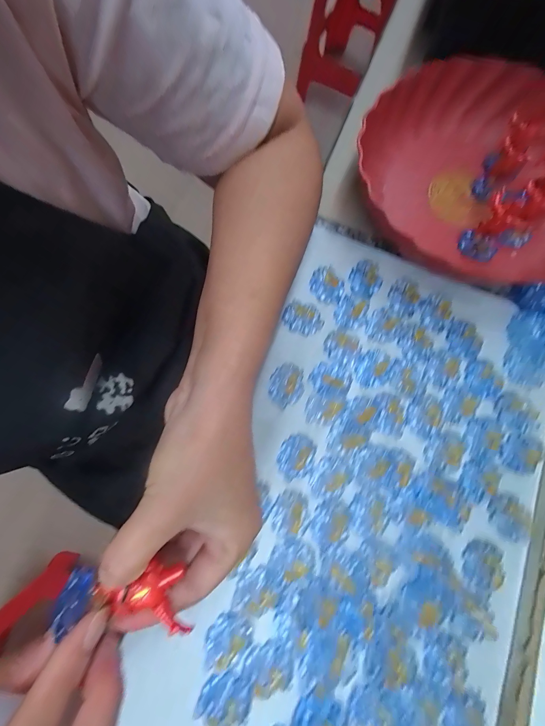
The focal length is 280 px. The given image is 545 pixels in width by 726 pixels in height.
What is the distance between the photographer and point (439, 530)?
223mm

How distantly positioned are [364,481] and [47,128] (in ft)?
0.97

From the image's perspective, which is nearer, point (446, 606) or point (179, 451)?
point (179, 451)

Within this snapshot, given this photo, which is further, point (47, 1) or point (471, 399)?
point (471, 399)

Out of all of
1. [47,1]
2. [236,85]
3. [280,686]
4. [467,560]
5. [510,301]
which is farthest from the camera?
[510,301]

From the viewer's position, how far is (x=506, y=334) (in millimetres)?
262

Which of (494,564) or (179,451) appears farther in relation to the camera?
(494,564)

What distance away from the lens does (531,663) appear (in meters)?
0.19

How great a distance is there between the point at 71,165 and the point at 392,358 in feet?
0.87

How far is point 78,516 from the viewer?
0.59m

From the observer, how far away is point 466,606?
213 mm

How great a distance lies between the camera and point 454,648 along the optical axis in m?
0.21

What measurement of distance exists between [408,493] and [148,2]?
0.33 meters

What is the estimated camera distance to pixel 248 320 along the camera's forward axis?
0.504 feet

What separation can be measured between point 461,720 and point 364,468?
0.18 meters

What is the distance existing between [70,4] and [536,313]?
0.36 m

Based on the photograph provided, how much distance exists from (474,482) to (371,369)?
4.98 inches

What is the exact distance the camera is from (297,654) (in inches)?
8.11

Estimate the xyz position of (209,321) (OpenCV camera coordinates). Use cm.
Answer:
(-3.6, -2.4, 15.8)

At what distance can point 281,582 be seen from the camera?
8.40 inches

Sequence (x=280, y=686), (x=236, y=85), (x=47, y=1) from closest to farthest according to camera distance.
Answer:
(x=47, y=1)
(x=236, y=85)
(x=280, y=686)

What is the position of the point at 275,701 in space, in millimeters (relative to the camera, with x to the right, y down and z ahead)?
(2, 246, 201)

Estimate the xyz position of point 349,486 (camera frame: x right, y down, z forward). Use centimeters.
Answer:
(6.5, 10.5, 23.5)
